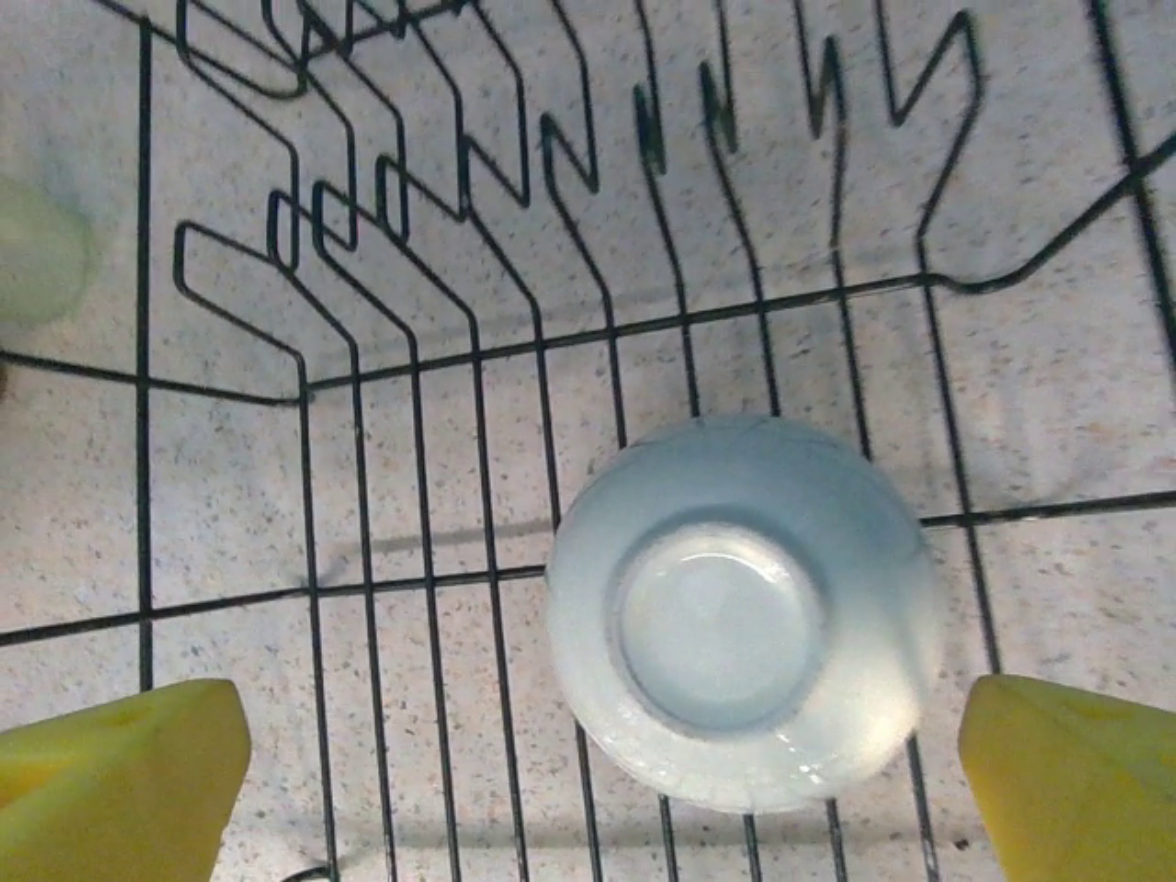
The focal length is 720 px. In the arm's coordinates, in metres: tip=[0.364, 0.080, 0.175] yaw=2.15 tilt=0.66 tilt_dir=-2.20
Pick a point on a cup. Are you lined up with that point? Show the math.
Cup: at (745, 616)
Going straight down, the gripper lands at: (688, 648)
Offset right in the image ≈ 0.013 m
Offset up in the image ≈ 0.007 m
Image right, in the arm's axes = (cos(yaw), sin(yaw)) = (cos(2.15), sin(2.15)) = (-0.547, 0.837)
Image up, in the arm's axes = (-sin(yaw), cos(yaw)) = (-0.837, -0.547)
Move = offset right * image right + offset up * image up = 0.013 * (-0.547, 0.837) + 0.007 * (-0.837, -0.547) = (-0.013, 0.007) m
Target = tip + move = (0.364, 0.080) + (-0.013, 0.007) = (0.351, 0.087) m
Length of the move = sqrt((-0.013)^2 + 0.007^2) = 0.015 m
Lined up (within 0.02 m)? 0.015 < 0.02, so yes
